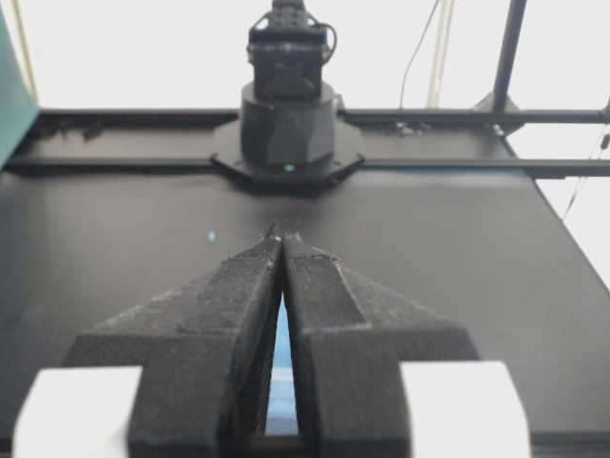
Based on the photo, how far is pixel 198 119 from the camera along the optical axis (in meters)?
0.828

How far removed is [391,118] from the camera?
0.843 metres

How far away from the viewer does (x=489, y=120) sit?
2.798 ft

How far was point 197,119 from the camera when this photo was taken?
2.715 feet
